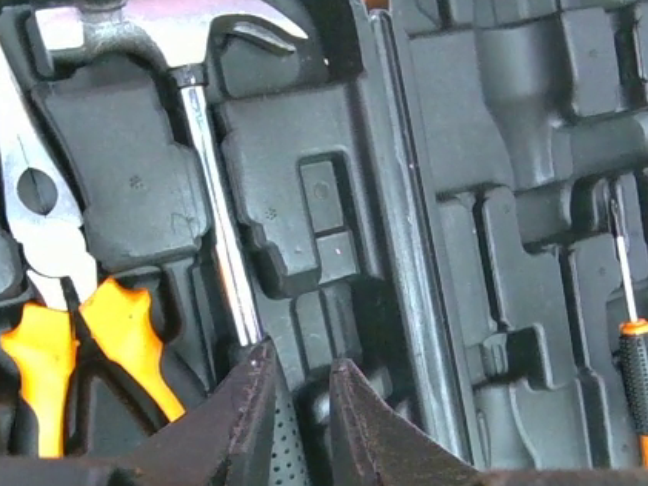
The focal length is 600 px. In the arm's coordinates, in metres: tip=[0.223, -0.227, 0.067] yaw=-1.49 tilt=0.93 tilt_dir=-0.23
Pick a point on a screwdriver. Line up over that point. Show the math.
Screwdriver: pixel (637, 342)
Where the gripper would land: (261, 354)
Offset right in the image ≈ 0.153 m
Offset up in the image ≈ 0.002 m
Image right, in the arm's axes = (cos(yaw), sin(yaw)) = (cos(-1.49), sin(-1.49)) = (0.081, -0.997)
Image up, in the arm's axes = (-sin(yaw), cos(yaw)) = (0.997, 0.081)
Move = offset right × image right + offset up × image up = 0.153 × (0.081, -0.997) + 0.002 × (0.997, 0.081) = (0.014, -0.152) m
New position = tip + move = (0.223, -0.227) + (0.014, -0.152) = (0.237, -0.379) m
Length of the move = √(0.014² + (-0.152)²) = 0.153 m
Lined up before moving (within 0.02 m)? 0.153 ≥ 0.02, so no
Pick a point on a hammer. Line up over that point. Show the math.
Hammer: pixel (159, 19)
Where the gripper would land: (261, 354)
Offset right in the image ≈ -0.033 m
Offset up in the image ≈ 0.091 m
Image right, in the arm's axes = (cos(yaw), sin(yaw)) = (cos(-1.49), sin(-1.49)) = (0.081, -0.997)
Image up, in the arm's axes = (-sin(yaw), cos(yaw)) = (0.997, 0.081)
Move = offset right × image right + offset up × image up = -0.033 × (0.081, -0.997) + 0.091 × (0.997, 0.081) = (0.088, 0.040) m
New position = tip + move = (0.223, -0.227) + (0.088, 0.040) = (0.311, -0.187) m
Length of the move = √(0.088² + 0.040²) = 0.097 m
Lined up before moving (within 0.02 m)? 0.097 ≥ 0.02, so no
